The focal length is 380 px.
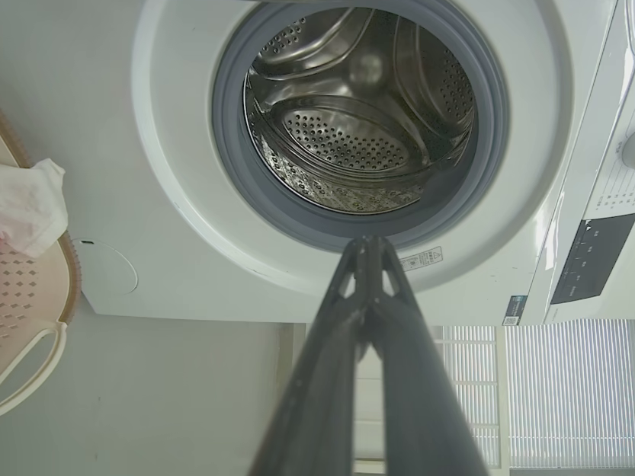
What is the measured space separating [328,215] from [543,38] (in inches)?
13.84

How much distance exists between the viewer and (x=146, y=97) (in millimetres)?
457

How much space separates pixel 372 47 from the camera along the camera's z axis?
72.7cm

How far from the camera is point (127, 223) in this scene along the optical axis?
56.3cm

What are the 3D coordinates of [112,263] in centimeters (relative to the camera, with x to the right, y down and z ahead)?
(-30.6, 3.8, 61.7)

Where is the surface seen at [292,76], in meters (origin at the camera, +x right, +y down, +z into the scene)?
(-0.052, -0.336, 0.791)

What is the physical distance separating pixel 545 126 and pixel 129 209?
0.54 meters

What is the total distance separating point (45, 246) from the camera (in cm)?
47.5

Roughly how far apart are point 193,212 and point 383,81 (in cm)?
47.0

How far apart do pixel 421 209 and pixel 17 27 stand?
0.50 metres

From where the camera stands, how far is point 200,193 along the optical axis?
528 millimetres

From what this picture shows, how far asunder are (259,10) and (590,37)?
33.5cm

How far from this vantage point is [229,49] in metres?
0.42

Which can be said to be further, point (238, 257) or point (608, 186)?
point (238, 257)

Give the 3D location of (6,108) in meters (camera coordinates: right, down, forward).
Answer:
(-0.367, -0.154, 0.486)

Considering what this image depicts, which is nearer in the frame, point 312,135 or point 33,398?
point 33,398

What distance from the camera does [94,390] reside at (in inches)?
29.64

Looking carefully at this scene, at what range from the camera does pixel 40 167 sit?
0.44 metres

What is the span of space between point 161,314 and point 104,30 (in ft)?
1.42

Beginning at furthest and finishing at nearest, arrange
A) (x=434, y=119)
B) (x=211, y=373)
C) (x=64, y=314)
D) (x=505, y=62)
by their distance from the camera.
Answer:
(x=211, y=373) > (x=434, y=119) > (x=64, y=314) > (x=505, y=62)

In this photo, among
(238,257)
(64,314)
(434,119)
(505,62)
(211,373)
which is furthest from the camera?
(211,373)

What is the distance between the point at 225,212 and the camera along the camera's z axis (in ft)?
1.78

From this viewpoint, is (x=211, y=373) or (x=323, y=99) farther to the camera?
(x=211, y=373)
